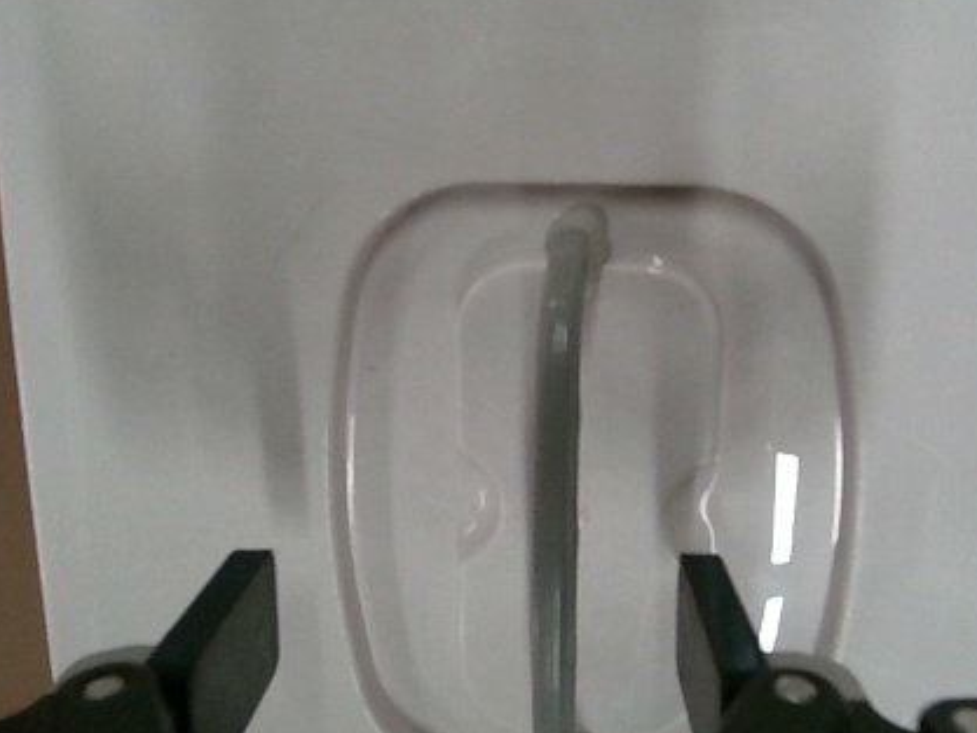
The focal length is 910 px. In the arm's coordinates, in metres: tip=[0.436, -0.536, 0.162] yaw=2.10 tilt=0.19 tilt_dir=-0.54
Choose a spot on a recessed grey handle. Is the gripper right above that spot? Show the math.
Recessed grey handle: pixel (568, 476)
Going straight down, the gripper lands at: (508, 541)
Error right in the image ≈ 0.014 m
Error up in the image ≈ 0.016 m
Image right, in the arm's axes = (cos(yaw), sin(yaw)) = (cos(2.10), sin(2.10)) = (-0.505, 0.863)
Image up, in the arm's axes = (-sin(yaw), cos(yaw)) = (-0.863, -0.505)
Move = error right × image right + error up × image up = 0.014 × (-0.505, 0.863) + 0.016 × (-0.863, -0.505) = (-0.021, 0.004) m
Goal = tip + move = (0.436, -0.536) + (-0.021, 0.004) = (0.415, -0.532) m
Distance to move = √((-0.021)² + 0.004²) = 0.021 m
Lined up (within 0.02 m)? 0.021 ≥ 0.02, so no
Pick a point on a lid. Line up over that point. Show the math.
Lid: pixel (476, 8)
Going straight down, the gripper lands at: (508, 541)
Error right in the image ≈ -0.002 m
Error up in the image ≈ 0.110 m
Image right, in the arm's axes = (cos(yaw), sin(yaw)) = (cos(2.10), sin(2.10)) = (-0.505, 0.863)
Image up, in the arm's axes = (-sin(yaw), cos(yaw)) = (-0.863, -0.505)
Move = error right × image right + error up × image up = -0.002 × (-0.505, 0.863) + 0.110 × (-0.863, -0.505) = (-0.094, -0.057) m
Goal = tip + move = (0.436, -0.536) + (-0.094, -0.057) = (0.342, -0.593) m
Distance to move = √((-0.094)² + (-0.057)²) = 0.110 m
Lined up before moving (within 0.02 m)? 0.110 ≥ 0.02, so no
